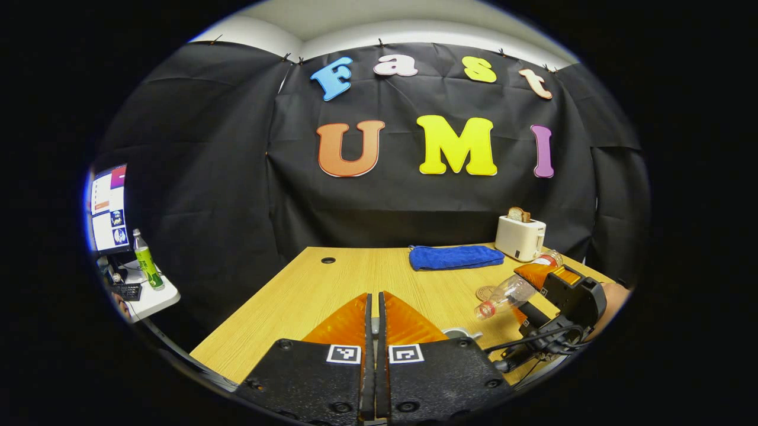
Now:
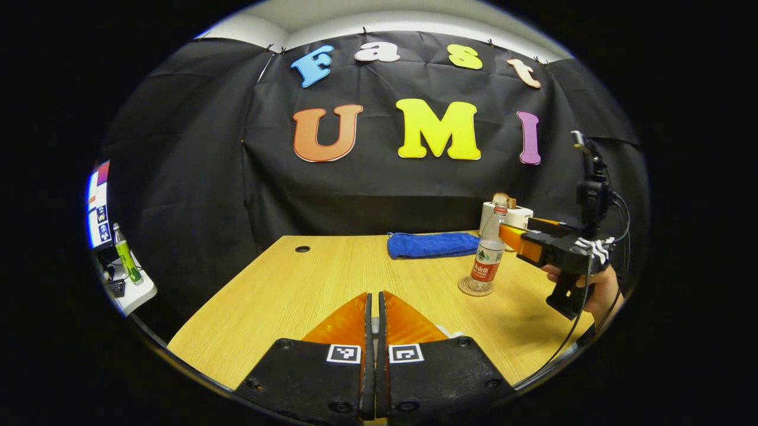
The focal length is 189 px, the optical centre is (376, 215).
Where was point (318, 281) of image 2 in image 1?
[347, 291]
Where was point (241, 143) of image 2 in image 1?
[266, 155]
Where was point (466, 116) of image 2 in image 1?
[483, 132]
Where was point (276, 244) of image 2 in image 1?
[301, 255]
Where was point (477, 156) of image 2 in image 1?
[494, 172]
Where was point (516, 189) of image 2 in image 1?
[530, 202]
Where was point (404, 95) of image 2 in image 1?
[424, 111]
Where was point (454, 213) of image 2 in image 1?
[472, 227]
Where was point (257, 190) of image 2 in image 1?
[282, 202]
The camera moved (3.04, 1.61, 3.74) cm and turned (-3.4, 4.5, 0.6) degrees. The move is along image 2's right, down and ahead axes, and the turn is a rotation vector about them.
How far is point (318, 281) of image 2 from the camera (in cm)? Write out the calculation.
In image 1: (347, 291)
Lens distortion: too large to triangulate
Depth by eye ≈ 40.8 cm
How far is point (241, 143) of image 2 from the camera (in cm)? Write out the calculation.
In image 1: (266, 155)
Lens distortion: too large to triangulate
Depth by eye ≈ 65.2 cm
